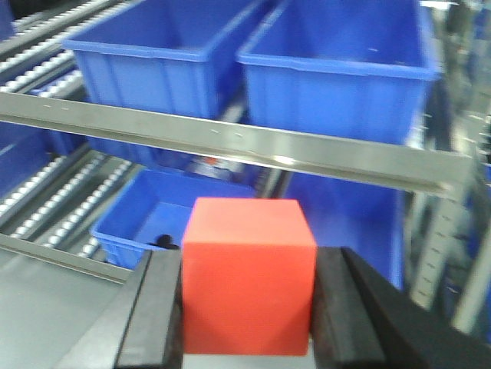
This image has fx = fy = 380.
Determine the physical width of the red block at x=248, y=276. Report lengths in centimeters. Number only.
3.5

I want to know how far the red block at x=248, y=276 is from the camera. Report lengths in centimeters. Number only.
9.9

